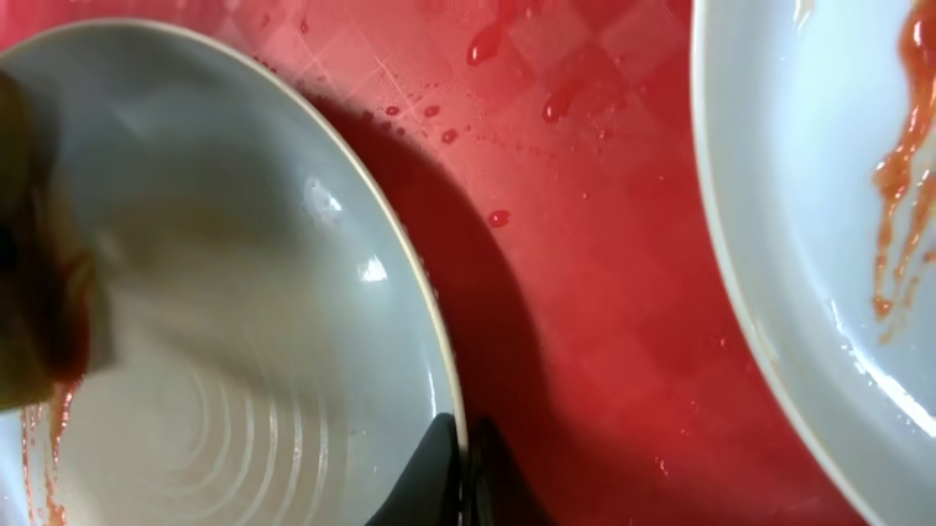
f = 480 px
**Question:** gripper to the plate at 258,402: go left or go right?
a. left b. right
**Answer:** a

